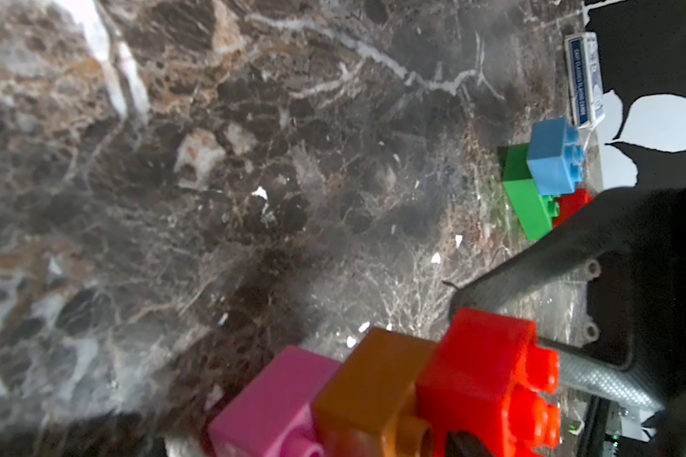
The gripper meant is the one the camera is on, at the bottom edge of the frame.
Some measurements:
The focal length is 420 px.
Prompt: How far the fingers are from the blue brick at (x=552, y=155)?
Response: 23.3 cm

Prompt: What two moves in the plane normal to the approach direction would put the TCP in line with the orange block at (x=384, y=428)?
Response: Right by 1.8 cm, up by 1.0 cm

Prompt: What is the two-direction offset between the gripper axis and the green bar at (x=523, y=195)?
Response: Right by 15.2 cm, down by 3.0 cm

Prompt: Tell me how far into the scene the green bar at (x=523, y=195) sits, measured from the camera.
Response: 28.3 cm

